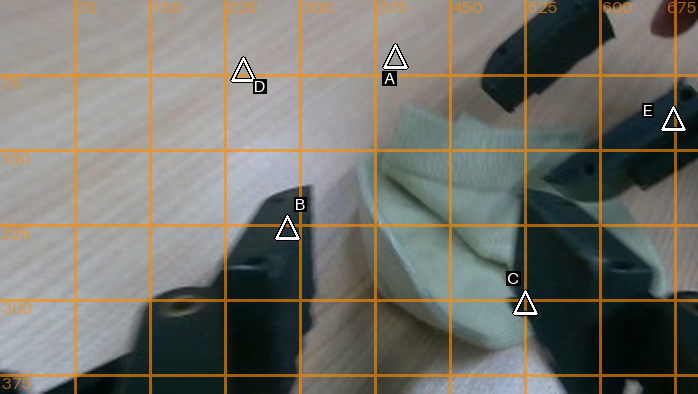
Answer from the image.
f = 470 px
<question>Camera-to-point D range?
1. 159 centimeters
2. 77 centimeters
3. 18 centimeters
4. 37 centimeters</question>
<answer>3. 18 centimeters</answer>
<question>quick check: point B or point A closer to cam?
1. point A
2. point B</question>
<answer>2. point B</answer>
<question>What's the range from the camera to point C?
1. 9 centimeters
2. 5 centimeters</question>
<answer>1. 9 centimeters</answer>
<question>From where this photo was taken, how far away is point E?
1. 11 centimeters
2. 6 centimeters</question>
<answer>1. 11 centimeters</answer>
